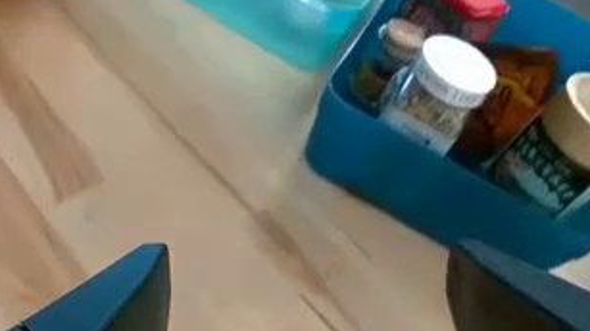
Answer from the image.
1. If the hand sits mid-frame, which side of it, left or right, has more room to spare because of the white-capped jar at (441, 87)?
left
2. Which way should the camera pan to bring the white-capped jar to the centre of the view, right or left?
right
